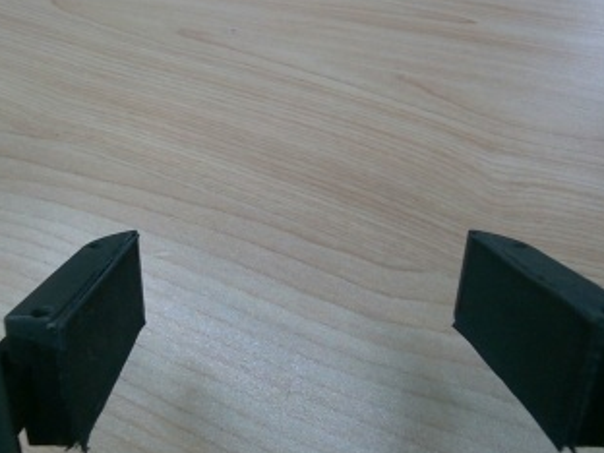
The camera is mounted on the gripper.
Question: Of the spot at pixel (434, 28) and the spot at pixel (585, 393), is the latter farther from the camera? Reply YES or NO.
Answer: NO

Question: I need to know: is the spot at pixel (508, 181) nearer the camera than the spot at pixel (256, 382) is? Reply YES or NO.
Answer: NO

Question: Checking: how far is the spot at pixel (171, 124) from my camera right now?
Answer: Around 17 centimetres.

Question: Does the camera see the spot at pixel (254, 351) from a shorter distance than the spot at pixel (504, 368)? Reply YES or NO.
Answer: NO

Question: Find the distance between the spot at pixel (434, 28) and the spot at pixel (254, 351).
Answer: Somewhere around 18 centimetres.

